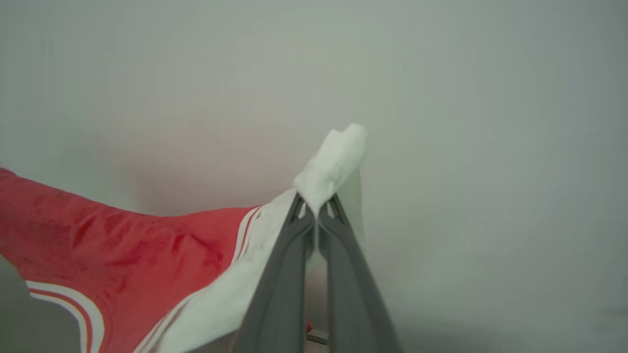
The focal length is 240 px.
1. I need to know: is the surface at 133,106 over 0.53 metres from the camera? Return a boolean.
false
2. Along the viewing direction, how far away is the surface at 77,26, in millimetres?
Close to 213 millimetres.
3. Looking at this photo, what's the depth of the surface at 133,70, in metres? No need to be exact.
I'd estimate 0.23 metres.
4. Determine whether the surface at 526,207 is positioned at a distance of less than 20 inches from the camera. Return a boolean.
true
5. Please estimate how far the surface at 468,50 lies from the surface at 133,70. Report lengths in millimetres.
My estimate is 299 millimetres.
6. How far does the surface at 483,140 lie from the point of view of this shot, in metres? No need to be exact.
Close to 0.21 metres.
